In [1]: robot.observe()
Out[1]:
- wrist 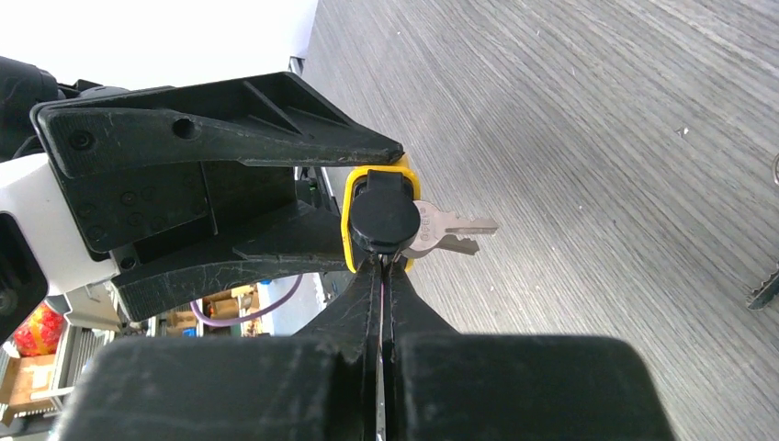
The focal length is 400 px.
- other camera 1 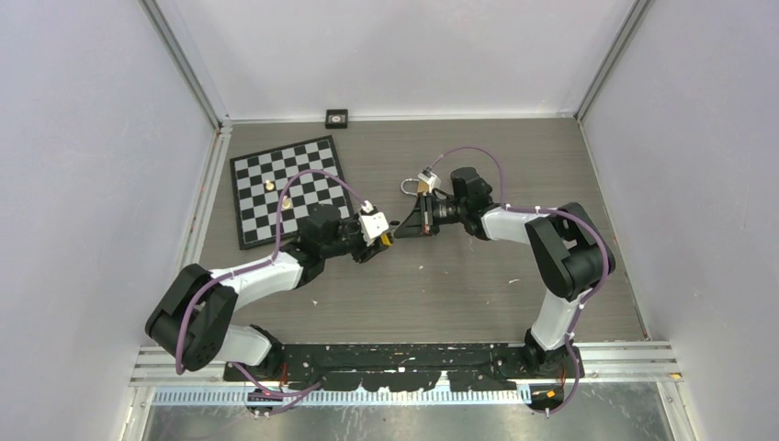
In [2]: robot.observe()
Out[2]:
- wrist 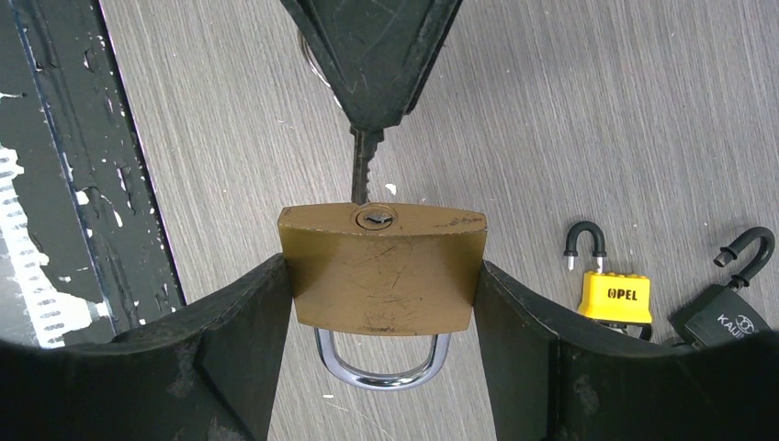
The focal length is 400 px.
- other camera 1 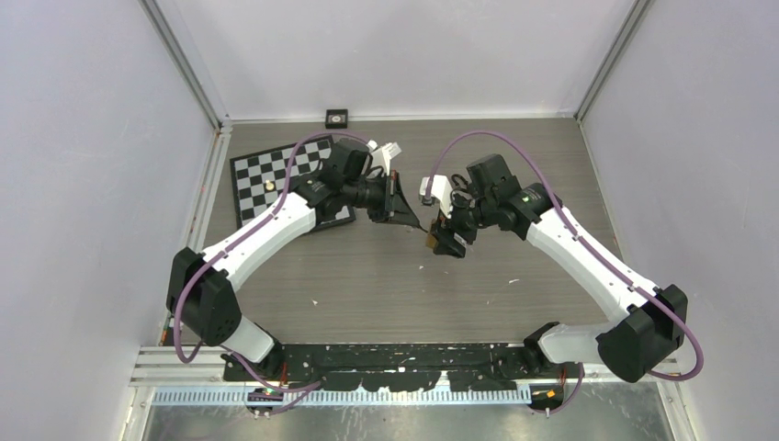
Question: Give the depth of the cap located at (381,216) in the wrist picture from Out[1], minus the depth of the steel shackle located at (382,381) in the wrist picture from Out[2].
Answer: -54 mm.

